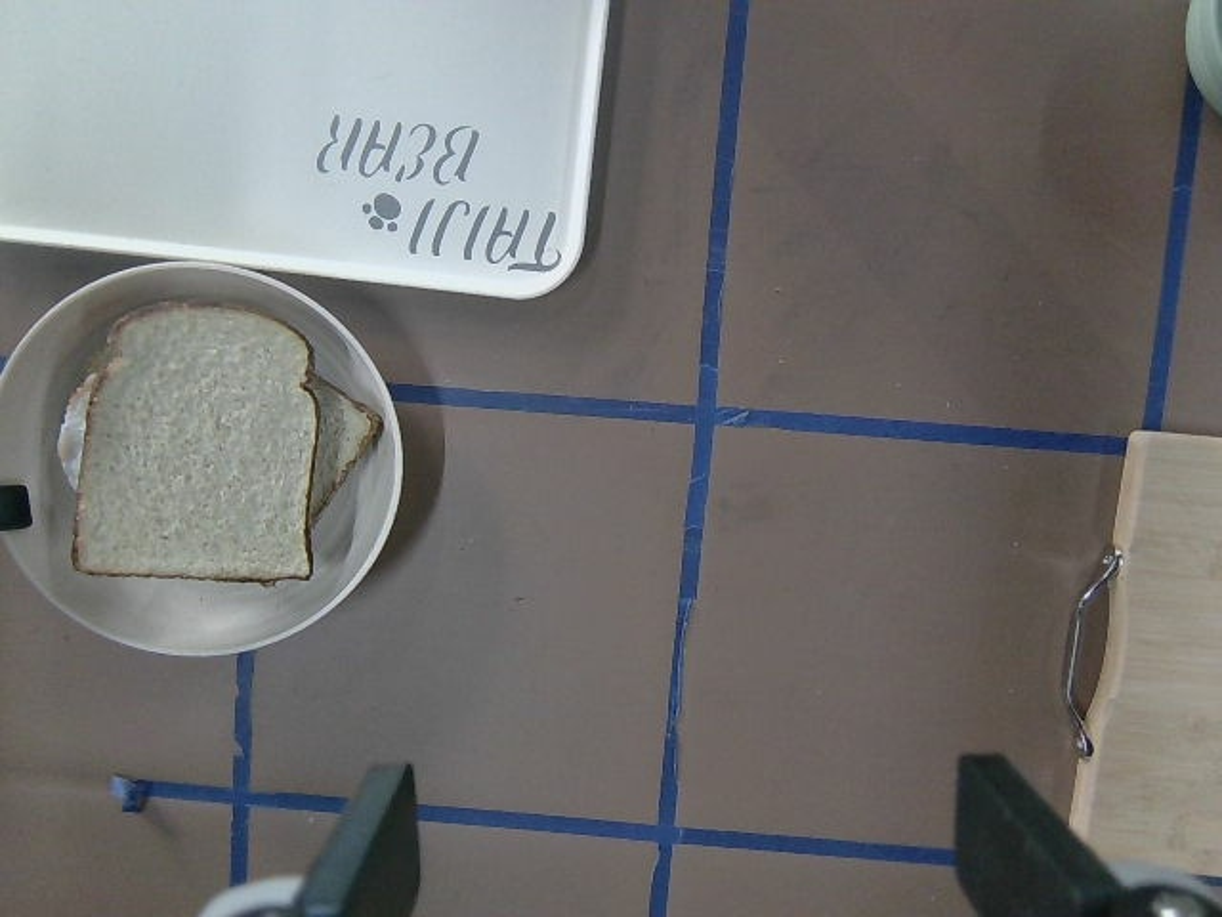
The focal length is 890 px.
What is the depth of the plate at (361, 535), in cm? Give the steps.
True size ≈ 21.1 cm
Edges: (201, 262), (201, 656)
Size in the image = 656 − 262 = 394 px
Distance = focal length × true size / size in the image = 890 × 21.1 / 394 = 47.7 cm
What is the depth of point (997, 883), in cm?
13.0
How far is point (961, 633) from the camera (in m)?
0.485
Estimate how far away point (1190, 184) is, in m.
0.456
